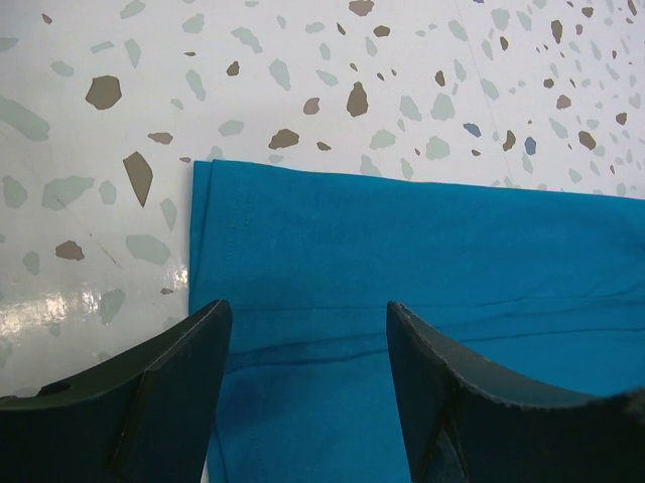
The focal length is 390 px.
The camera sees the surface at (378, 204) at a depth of twenty-three centimetres.
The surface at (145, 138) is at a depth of nineteen centimetres.
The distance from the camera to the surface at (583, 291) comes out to twenty-nine centimetres.
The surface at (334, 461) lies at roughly twenty centimetres from the camera.
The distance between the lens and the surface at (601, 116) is thirty-four centimetres.
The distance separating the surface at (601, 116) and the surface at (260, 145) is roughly thirty-one centimetres.
